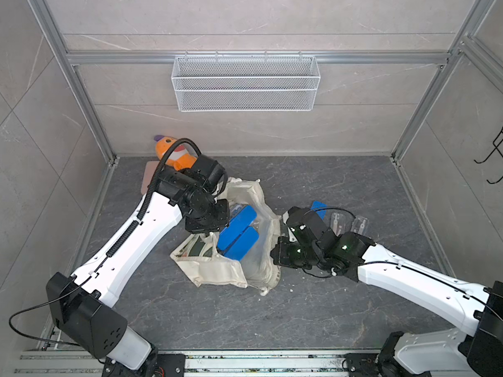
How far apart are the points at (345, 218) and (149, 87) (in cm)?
80.7
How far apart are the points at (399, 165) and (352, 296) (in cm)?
65.9
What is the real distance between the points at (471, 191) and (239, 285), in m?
0.747
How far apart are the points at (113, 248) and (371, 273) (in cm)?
43.0
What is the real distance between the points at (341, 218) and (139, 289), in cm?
68.8
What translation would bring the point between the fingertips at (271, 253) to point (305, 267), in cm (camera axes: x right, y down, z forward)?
7.5, 1.6, -7.5
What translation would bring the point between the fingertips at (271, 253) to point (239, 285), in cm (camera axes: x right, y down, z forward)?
-8.3, 5.8, -7.5
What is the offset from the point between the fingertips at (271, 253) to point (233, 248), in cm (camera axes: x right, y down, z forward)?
-10.4, 0.9, 10.1
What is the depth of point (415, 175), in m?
1.189
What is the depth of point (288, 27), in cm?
87.8
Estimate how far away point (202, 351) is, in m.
0.785
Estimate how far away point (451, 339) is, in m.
0.521
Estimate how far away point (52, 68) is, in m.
0.902
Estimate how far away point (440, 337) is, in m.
0.546
